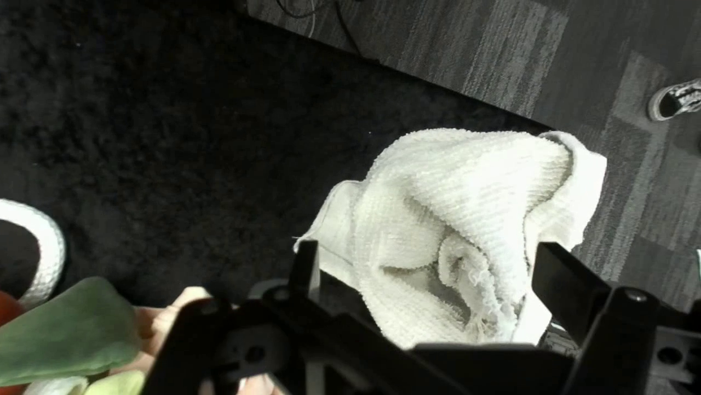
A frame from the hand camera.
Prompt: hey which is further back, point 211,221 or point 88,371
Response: point 211,221

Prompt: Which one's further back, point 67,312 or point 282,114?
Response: point 282,114

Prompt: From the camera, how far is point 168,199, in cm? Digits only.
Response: 29.0

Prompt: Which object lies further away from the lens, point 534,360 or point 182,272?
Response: point 182,272

